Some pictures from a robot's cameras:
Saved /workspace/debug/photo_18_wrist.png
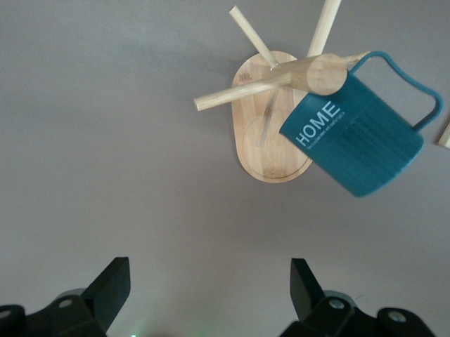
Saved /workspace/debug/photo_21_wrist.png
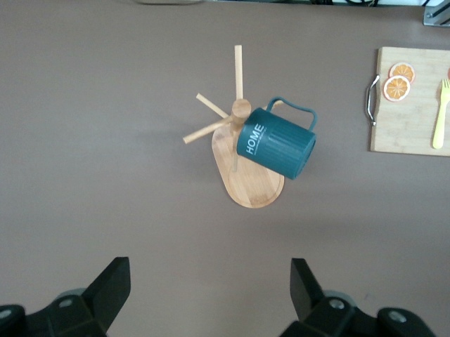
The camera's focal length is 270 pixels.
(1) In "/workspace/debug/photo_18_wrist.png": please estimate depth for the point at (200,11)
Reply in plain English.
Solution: Somewhere near 41.0 cm.
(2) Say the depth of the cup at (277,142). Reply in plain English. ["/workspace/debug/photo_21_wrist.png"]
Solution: Looks like 38.2 cm.
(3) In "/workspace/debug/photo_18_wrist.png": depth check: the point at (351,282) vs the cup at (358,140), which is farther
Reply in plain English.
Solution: The point at (351,282).
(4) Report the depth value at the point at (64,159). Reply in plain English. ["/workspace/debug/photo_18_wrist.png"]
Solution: The depth is 49.0 cm.
